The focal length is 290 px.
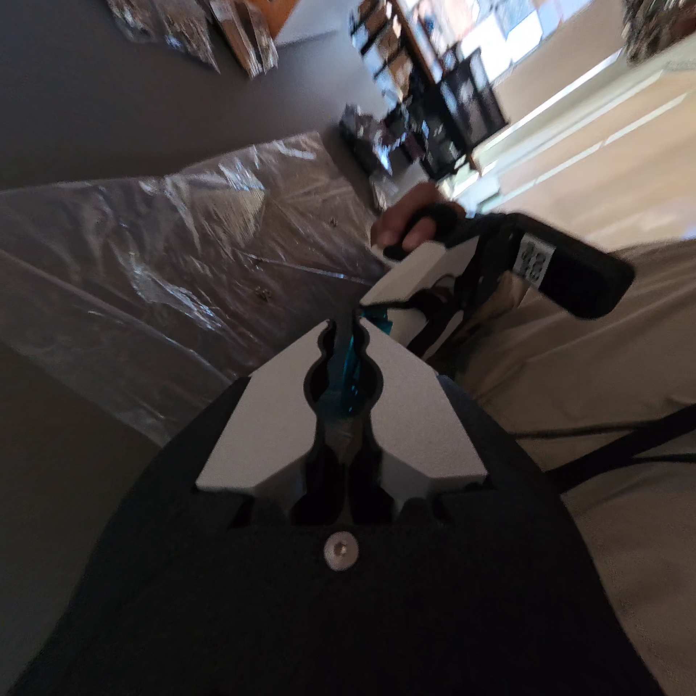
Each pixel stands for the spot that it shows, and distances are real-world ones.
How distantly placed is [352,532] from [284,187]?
0.242m

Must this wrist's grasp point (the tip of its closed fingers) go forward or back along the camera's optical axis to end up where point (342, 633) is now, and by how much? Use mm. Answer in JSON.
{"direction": "back", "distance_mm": 112}

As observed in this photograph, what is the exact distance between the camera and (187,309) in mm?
138

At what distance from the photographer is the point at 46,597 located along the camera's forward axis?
3.21 inches

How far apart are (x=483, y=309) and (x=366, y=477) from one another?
28.0 centimetres

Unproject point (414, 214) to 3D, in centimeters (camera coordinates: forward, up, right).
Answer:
(20.7, 9.5, 4.7)

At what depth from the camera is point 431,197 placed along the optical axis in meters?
0.209

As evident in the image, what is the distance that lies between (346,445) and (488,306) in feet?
0.938

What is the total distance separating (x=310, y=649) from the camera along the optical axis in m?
0.040

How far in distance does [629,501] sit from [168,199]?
1.084ft

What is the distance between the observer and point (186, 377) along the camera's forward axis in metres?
0.127

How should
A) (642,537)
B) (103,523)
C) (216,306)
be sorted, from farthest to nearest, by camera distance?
(642,537) > (216,306) > (103,523)

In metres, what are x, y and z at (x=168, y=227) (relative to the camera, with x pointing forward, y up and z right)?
(0.143, 0.059, -0.088)

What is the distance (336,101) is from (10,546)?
18.90 inches

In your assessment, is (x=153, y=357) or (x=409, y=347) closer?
(x=153, y=357)

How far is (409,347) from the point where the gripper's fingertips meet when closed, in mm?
99

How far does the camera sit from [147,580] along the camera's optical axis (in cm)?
4.9

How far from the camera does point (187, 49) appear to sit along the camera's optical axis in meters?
0.190

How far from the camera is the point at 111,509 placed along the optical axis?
0.319 ft

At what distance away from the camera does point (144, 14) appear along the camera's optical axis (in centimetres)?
17.1

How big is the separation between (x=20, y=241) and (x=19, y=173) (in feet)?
0.110

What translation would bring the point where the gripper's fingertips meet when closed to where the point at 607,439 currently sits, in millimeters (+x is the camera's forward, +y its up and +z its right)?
(71, -85, 199)

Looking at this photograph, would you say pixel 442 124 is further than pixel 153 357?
Yes

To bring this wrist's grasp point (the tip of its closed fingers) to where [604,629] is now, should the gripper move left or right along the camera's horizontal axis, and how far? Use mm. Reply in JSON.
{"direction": "right", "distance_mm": 39}

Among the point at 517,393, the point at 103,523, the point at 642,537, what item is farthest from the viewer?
the point at 517,393

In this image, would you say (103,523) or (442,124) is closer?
(103,523)

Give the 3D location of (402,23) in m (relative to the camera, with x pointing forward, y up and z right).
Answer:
(1.695, 1.884, 0.319)
